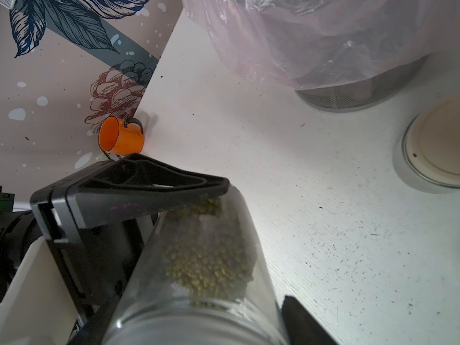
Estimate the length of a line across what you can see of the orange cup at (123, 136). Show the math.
True size ≈ 11.7 cm
Opposite edges: (99, 134), (144, 139)
Size in pixels = √((144 − 99)² + (139 − 134)²) = 45 px
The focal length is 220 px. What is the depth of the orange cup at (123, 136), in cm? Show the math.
Distance from the camera = focal length × true size / size in pixels = 220 × 11.7 / 45 = 57.2 cm
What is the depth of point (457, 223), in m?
0.275
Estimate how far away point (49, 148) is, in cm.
62.4
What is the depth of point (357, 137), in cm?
34.3
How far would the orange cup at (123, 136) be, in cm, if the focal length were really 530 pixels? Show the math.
Distance from the camera = focal length × true size / size in pixels = 530 × 11.7 / 45 = 137.8 cm
